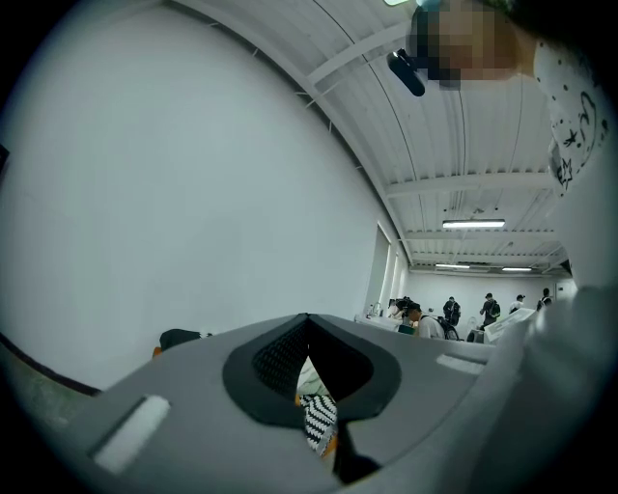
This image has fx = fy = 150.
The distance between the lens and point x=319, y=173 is 50 in.
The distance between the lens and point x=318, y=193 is 49 in.
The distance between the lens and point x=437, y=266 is 168 in.
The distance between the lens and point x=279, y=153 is 38 in.
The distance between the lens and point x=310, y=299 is 46 in.
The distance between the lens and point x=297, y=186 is 43 in.
